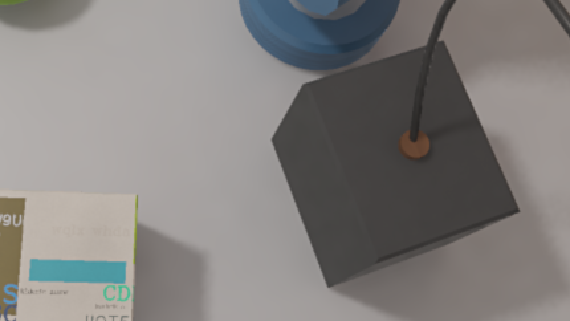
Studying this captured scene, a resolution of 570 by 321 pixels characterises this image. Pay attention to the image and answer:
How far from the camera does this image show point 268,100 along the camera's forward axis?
0.53 metres

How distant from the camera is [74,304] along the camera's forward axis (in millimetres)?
403

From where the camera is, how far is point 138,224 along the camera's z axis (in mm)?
491

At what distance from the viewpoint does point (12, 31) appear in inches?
19.98

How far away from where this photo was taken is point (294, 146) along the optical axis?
472mm

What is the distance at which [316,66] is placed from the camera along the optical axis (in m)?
0.53

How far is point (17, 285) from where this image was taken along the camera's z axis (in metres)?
0.40

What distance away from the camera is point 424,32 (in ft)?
1.82
